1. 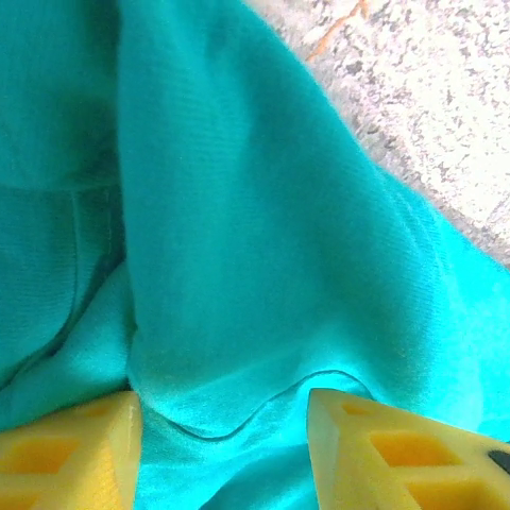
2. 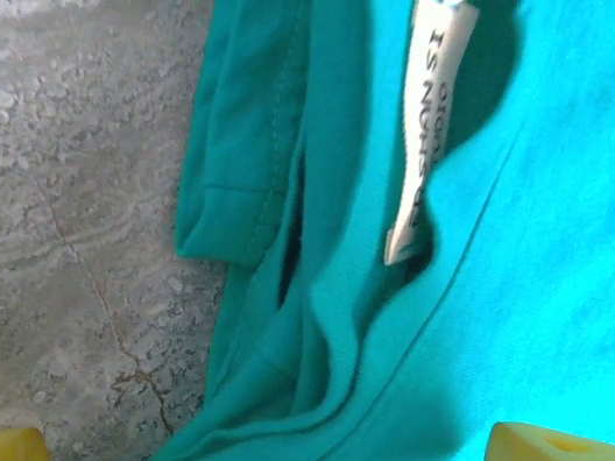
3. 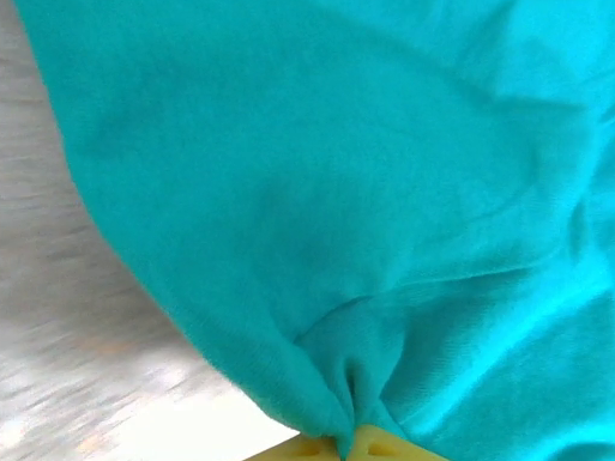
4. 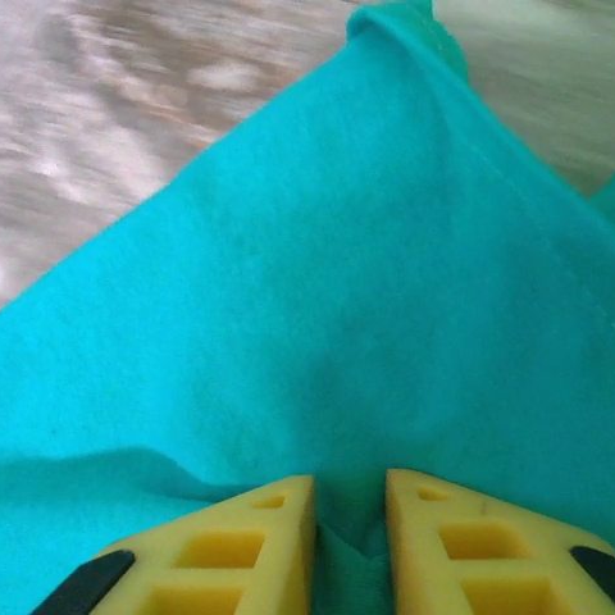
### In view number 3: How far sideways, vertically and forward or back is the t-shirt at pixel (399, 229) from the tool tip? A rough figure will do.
14 millimeters to the right; 34 millimeters up; 36 millimeters forward

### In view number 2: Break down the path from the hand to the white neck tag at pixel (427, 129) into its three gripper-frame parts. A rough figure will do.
25 millimeters to the right; 62 millimeters up; 5 millimeters forward

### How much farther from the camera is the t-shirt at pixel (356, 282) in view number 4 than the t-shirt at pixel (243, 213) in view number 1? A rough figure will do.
32 millimeters

